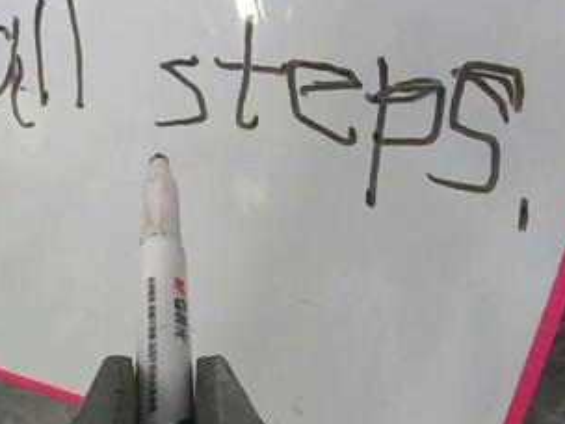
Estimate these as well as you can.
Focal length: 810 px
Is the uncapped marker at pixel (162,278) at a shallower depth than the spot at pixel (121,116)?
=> yes
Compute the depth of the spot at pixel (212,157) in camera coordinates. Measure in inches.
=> around 12.0 in
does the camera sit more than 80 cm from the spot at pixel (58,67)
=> no
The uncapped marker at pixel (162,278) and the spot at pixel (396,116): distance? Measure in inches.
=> around 6.0 in
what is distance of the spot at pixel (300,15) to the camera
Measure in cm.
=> around 27.9 cm
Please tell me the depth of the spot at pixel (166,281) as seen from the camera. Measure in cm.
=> around 15.1 cm
